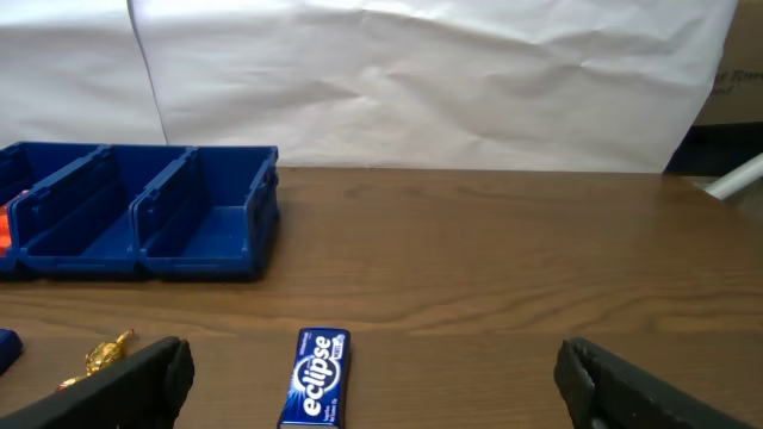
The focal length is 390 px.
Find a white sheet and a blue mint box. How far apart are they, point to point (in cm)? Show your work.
White sheet: pixel (75, 84), depth: about 54.0 cm
Blue mint box: pixel (314, 409), depth: about 24.2 cm
Offset across the image: about 49.0 cm
Depth offset = 54.0 - 24.2 = 29.8 cm
Straight-line distance = sqrt(offset across the image^2 + depth offset^2) = sqrt(49.0^2 + 29.8^2) = 57.4 cm
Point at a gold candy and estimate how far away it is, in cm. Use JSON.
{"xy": [110, 352], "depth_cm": 28.6}
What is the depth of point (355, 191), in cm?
55.1
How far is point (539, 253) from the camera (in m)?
0.435
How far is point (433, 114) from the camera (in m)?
0.582
